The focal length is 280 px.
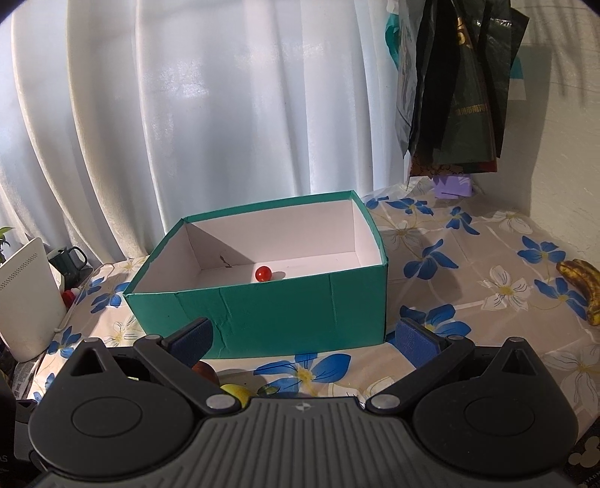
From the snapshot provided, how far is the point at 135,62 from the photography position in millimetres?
374

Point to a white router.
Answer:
(28,297)

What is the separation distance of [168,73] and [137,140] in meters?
0.149

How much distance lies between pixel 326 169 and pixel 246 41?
1.103 feet

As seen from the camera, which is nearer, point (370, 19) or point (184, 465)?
point (184, 465)

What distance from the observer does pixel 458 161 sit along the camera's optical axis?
0.382m

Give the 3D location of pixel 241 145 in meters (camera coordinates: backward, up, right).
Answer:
(-0.542, 0.223, -0.128)

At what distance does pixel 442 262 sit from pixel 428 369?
1.237 ft

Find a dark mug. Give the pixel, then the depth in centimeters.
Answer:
(69,261), 51.7 centimeters

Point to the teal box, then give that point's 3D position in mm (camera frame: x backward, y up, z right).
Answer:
(263, 315), at (-269, -61, -39)

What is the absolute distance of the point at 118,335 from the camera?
362mm

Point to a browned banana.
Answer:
[589,281]

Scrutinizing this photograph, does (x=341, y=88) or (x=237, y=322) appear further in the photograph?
(x=341, y=88)

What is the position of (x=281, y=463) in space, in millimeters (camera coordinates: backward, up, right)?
(-39, -37, -4)

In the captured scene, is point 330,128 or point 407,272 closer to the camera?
point 407,272

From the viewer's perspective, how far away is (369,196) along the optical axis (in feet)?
2.123

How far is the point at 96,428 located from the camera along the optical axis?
37 millimetres

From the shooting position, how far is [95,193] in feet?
1.540

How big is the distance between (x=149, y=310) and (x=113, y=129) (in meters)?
0.410

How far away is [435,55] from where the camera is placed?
0.284 meters

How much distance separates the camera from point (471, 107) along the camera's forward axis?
315 millimetres
